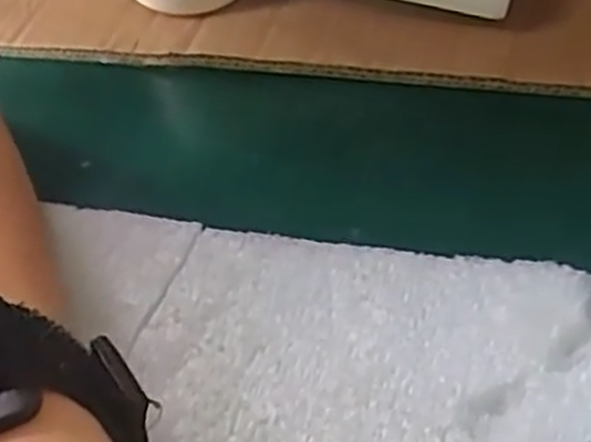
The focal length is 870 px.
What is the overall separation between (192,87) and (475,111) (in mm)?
127

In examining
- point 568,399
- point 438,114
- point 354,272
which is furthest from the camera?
point 438,114

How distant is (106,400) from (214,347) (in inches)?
2.58

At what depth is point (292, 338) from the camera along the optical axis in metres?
0.245

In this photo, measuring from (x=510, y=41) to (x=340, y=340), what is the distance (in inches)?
6.50

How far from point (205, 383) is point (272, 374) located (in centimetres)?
1.8

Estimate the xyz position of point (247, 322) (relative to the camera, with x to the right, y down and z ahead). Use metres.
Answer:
(-0.014, 0.029, 0.250)

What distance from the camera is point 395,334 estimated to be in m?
0.243

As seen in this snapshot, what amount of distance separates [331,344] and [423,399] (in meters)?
0.029

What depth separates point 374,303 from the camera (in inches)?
9.93

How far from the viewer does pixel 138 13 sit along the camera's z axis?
1.253 ft

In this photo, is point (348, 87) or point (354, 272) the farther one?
point (348, 87)

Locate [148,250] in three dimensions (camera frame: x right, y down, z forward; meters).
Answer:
(-0.047, 0.009, 0.276)

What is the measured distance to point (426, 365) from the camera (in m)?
0.235

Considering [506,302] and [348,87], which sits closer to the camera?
[506,302]

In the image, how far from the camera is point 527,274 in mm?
251

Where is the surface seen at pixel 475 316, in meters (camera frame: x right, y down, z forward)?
(0.048, 0.026, 0.243)

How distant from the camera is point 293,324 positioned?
0.249 meters

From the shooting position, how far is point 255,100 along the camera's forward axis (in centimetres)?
38.9

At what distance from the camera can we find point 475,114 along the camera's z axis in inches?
13.83

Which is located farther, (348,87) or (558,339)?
(348,87)

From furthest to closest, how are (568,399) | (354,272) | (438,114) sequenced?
(438,114) > (354,272) > (568,399)
